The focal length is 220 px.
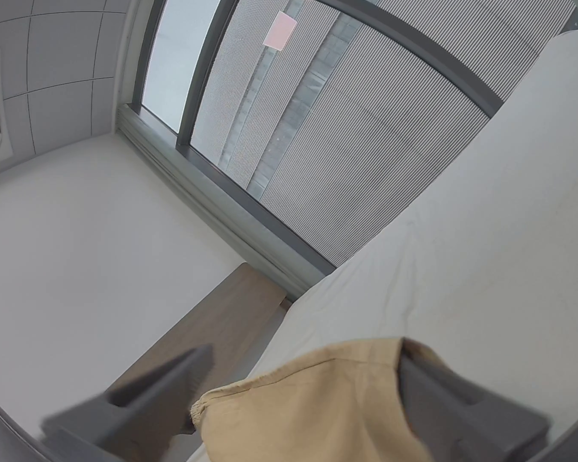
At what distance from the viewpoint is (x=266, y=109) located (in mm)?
1363

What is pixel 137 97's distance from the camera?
1.847 m

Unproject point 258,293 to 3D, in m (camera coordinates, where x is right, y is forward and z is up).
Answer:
(-0.211, 1.463, -0.424)

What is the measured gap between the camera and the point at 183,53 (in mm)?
1425

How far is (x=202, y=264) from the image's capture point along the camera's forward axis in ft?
4.927

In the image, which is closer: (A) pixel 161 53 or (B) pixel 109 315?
(B) pixel 109 315

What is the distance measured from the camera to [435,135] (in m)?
0.972

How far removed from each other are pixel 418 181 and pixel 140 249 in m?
1.795

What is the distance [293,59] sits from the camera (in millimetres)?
1128

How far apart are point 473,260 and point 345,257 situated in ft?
4.190

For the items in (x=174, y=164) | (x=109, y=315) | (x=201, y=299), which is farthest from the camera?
(x=174, y=164)

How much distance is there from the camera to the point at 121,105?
5.763 ft

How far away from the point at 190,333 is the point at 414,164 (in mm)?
1553

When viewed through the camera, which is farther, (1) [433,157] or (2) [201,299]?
(2) [201,299]

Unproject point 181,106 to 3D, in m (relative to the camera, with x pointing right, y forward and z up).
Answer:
(-0.940, 1.678, 1.086)

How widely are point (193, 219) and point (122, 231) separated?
55.4cm

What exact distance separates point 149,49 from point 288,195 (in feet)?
6.463

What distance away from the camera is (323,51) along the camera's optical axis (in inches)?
40.59

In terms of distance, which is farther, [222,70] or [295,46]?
[222,70]

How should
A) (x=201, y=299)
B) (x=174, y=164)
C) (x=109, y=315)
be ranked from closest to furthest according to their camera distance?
(x=109, y=315) → (x=201, y=299) → (x=174, y=164)

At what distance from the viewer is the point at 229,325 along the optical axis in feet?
4.044

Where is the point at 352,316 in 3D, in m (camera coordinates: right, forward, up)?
(0.186, 0.613, -0.251)

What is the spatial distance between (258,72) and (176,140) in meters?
1.001
